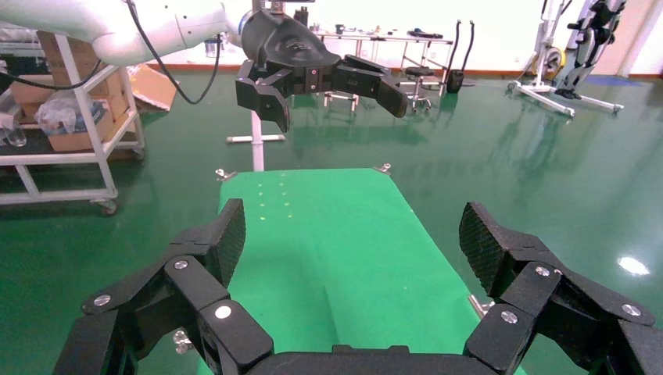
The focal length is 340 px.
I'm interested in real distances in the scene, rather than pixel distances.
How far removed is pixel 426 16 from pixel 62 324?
3925 mm

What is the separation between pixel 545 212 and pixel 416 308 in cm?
169.5

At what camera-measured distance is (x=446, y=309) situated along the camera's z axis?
73.1 centimetres

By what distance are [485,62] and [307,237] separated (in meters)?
4.034

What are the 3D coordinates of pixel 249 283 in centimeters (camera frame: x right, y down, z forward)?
(-19.9, 21.8, 80.6)

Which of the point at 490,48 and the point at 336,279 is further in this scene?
the point at 490,48

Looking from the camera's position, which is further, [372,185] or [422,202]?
[422,202]

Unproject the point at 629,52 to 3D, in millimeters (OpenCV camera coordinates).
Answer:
(3829, -1794, 4374)

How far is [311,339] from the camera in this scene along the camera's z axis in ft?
2.243

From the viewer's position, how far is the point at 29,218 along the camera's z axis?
1781 mm

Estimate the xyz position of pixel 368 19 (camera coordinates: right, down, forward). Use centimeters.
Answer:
(36.5, -180.0, 356.3)

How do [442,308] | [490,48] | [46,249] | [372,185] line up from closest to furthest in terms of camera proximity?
[442,308], [372,185], [46,249], [490,48]

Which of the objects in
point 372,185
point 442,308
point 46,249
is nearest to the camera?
point 442,308

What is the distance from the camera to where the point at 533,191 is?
2204 millimetres

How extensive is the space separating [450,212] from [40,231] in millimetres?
2188

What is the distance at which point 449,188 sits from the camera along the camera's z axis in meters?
2.229

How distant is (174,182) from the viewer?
2.074 meters

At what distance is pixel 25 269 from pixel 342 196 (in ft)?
4.887

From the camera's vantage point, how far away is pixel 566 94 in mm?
3641

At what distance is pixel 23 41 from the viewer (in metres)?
1.718

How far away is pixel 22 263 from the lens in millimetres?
1523

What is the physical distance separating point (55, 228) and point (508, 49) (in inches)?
180.67

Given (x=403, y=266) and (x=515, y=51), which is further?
(x=515, y=51)
